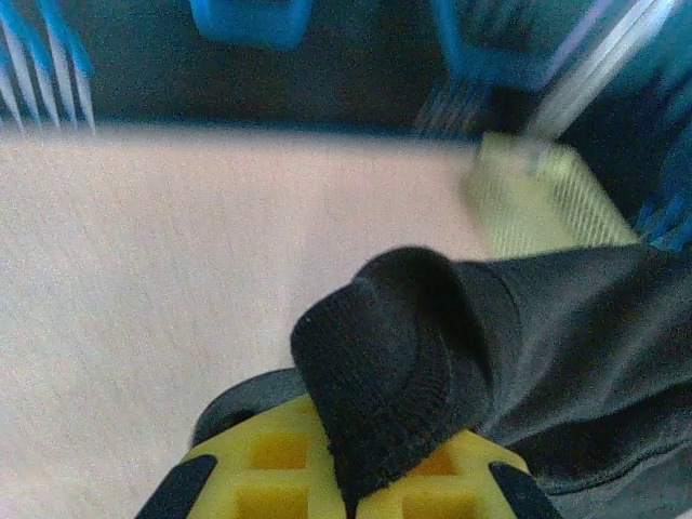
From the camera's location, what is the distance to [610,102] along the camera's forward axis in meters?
0.728

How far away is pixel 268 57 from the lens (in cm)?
53.7

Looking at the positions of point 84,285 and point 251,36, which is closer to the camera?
point 84,285

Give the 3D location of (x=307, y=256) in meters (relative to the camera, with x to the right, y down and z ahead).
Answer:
(-0.047, -0.003, 0.517)

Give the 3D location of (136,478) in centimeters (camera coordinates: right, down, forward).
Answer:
(-16.7, 17.5, 33.2)

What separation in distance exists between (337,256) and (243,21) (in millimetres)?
300

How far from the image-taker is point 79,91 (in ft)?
1.606

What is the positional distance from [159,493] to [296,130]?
0.646 m

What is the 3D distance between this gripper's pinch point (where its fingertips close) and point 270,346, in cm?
35.4

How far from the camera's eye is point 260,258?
1.612 feet

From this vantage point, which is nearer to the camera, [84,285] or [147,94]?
[84,285]

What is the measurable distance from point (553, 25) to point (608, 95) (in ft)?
0.579

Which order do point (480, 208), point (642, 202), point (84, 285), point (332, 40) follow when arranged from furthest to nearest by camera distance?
point (642, 202), point (480, 208), point (332, 40), point (84, 285)

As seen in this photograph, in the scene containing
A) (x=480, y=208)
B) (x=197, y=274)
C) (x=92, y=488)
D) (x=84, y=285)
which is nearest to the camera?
(x=92, y=488)

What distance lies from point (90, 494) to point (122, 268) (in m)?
0.204

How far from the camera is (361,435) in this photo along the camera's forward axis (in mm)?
62

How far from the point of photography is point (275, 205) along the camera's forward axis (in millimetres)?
545

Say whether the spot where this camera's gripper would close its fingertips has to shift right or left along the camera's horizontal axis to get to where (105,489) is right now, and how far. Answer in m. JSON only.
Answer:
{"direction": "left", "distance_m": 0.187}

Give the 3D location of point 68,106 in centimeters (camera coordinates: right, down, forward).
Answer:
(-33.2, -18.3, 49.9)

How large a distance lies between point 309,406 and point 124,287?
1.302ft

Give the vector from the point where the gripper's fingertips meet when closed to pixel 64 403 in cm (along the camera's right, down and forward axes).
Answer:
(-23.3, 8.5, 24.9)

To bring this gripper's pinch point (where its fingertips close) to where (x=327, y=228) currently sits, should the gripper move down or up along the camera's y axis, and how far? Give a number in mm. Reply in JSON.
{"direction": "up", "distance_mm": 74}

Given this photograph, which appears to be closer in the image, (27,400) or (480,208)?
(27,400)

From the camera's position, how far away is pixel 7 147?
457 millimetres

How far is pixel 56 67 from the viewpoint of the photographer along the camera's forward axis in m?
0.459

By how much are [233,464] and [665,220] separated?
81.4cm

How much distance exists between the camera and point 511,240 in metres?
0.595
